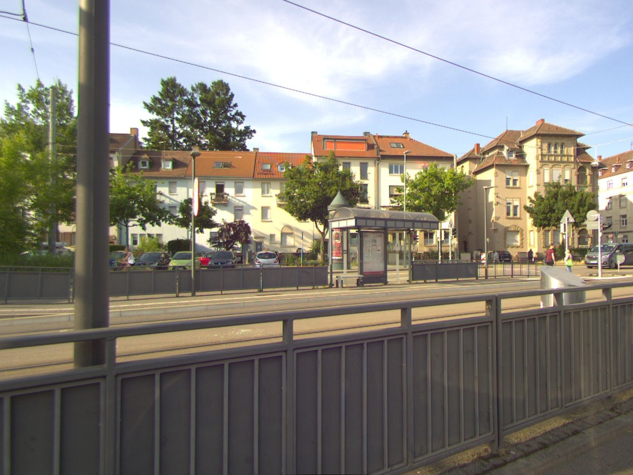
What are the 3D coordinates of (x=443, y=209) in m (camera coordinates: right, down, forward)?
(15.86, -3.37, 48.01)

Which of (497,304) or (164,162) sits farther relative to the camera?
(164,162)

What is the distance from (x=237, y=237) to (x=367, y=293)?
3113 centimetres

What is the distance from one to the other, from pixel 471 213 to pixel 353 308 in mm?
50699

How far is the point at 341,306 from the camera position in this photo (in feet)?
33.9

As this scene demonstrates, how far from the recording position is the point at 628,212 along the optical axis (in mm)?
64100

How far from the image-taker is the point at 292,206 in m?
38.5

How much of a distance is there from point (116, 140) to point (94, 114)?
53813mm

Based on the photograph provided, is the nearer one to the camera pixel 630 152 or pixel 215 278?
pixel 215 278

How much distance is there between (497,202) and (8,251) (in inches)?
1975

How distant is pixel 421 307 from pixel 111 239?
4571 centimetres

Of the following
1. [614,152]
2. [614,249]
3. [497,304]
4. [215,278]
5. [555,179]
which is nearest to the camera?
[497,304]

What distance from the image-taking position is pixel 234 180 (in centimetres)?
4839

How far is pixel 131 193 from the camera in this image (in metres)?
24.6

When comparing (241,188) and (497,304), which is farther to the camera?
(241,188)

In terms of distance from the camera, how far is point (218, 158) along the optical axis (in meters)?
50.6

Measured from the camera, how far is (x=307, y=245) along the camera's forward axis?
1921 inches

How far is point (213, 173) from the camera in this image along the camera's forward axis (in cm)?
4755

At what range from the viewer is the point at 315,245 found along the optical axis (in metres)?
43.2

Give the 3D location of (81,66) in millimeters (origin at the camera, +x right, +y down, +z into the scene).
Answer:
(-800, -560, 1362)

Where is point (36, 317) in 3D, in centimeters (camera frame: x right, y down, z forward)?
(-601, 165, 859)

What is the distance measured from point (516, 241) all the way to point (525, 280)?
38.1 meters

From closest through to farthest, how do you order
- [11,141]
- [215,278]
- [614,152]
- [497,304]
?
[497,304]
[215,278]
[11,141]
[614,152]
